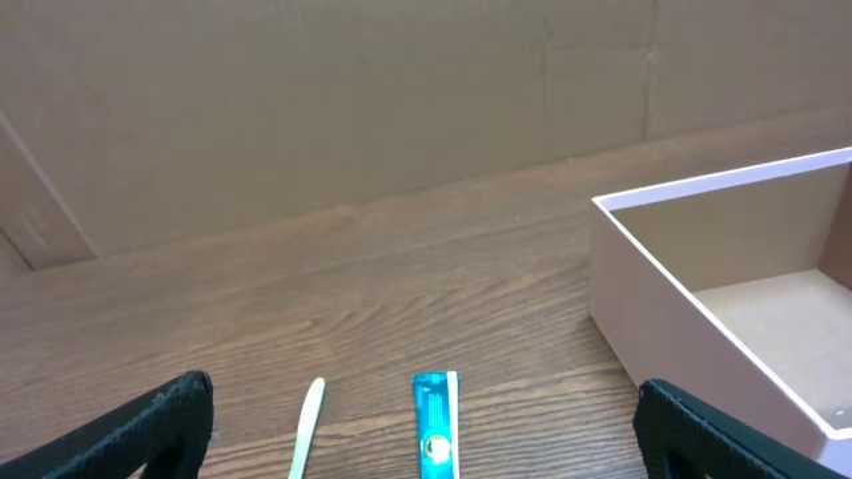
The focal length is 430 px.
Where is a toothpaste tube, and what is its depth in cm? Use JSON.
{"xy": [435, 385], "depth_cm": 30.0}
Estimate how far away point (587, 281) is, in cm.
37.9
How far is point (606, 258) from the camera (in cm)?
28.4
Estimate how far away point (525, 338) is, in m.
0.334
